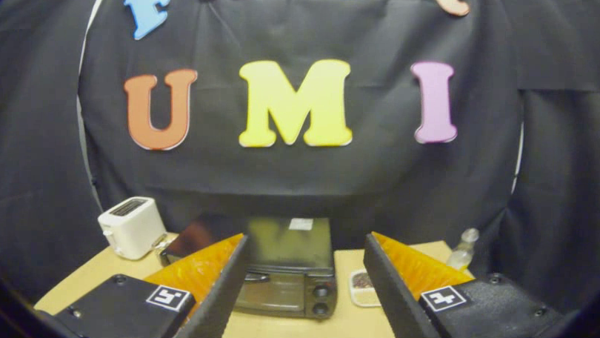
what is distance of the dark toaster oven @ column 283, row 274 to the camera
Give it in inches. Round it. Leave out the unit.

14

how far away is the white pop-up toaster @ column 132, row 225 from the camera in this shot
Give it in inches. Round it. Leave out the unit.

22

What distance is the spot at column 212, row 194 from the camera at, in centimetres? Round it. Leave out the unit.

76

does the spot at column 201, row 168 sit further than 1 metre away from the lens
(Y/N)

N.

